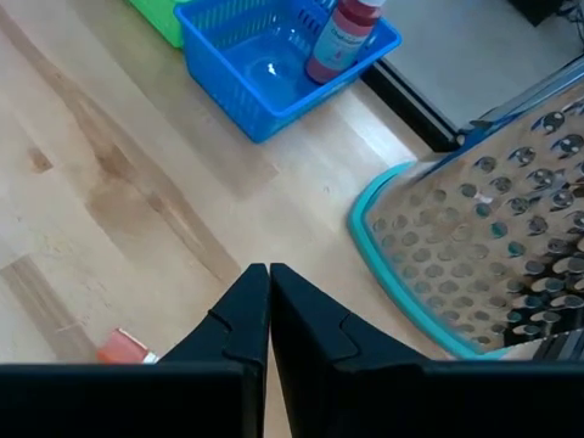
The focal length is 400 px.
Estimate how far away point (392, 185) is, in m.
0.282
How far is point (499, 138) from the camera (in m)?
0.193
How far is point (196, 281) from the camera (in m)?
0.257
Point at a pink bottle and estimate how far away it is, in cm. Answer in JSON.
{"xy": [341, 34], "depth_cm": 30.4}
